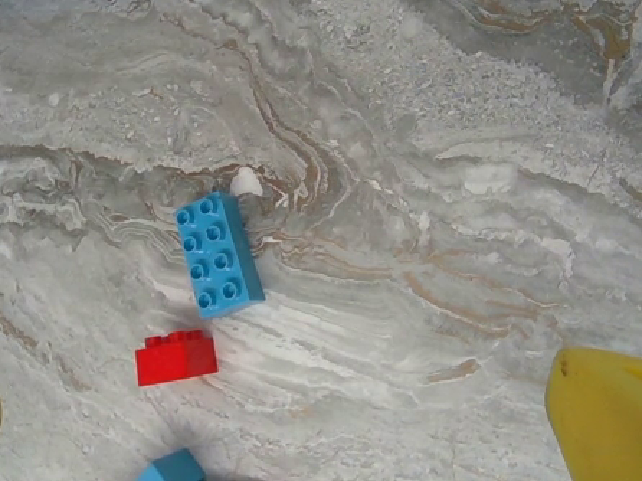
Taking x to grow rightward, would the offset dx = x_centre - x_object for the blue lego at (215, 245) be negative or positive? positive
Which side, right or left, should the arm veer to avoid clipping the blue lego at (215, 245)? right
Suppose the wrist-camera picture is spun 180 degrees. Of the blue lego at (215, 245) or the red lego at (180, 354), which ends up closer to the image's top? the red lego
To set a cup down as far from the red lego at (180, 354) as possible, which side of the image should it go on, left or right? right
